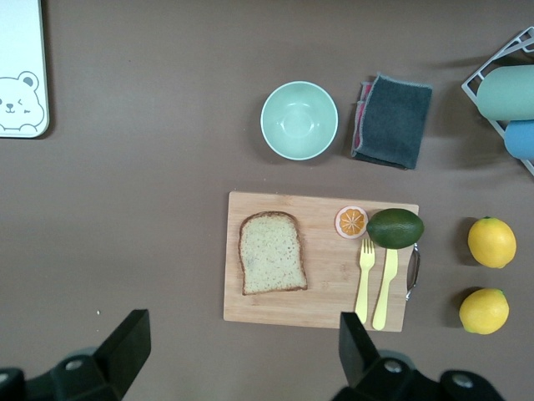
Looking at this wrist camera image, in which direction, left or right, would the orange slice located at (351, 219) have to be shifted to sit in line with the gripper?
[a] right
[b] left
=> [b]
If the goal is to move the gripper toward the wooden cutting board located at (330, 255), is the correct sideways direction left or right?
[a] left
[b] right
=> [b]
